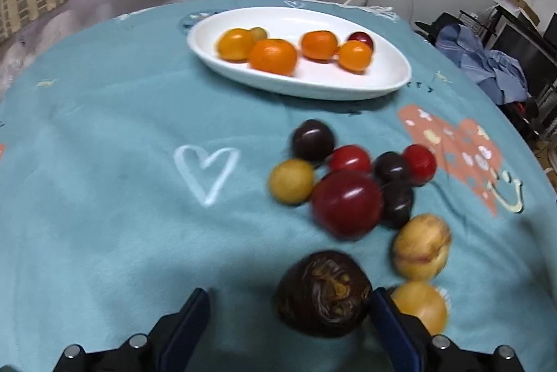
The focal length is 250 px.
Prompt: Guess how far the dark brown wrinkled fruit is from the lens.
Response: 11.0 cm.

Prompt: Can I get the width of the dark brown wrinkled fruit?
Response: Close to 4.5 cm.

